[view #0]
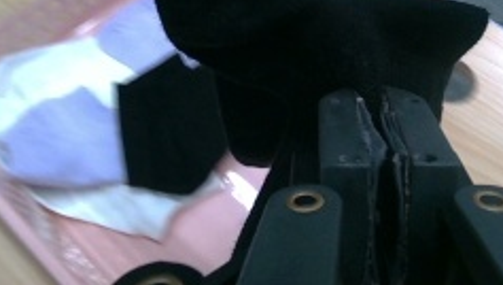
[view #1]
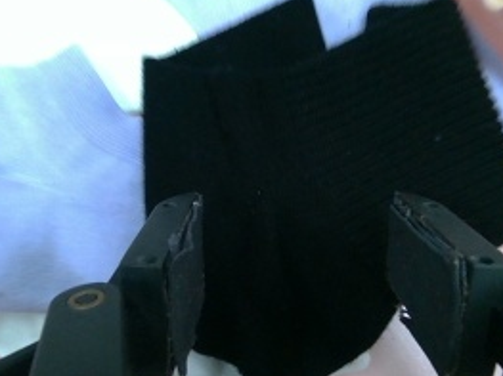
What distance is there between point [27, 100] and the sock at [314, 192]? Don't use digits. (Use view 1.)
ten centimetres
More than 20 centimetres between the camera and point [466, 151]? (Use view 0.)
yes
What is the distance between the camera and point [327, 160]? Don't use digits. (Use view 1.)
eleven centimetres
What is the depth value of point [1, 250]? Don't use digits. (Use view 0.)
thirty-five centimetres
